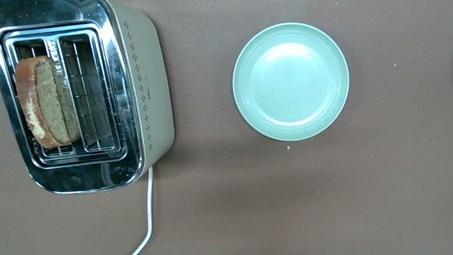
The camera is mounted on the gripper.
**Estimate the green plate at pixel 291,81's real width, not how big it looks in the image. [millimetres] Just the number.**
200

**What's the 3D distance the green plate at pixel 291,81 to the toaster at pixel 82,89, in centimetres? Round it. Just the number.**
32

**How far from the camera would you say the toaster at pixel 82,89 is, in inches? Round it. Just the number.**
16

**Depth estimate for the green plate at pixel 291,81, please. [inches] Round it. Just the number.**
22

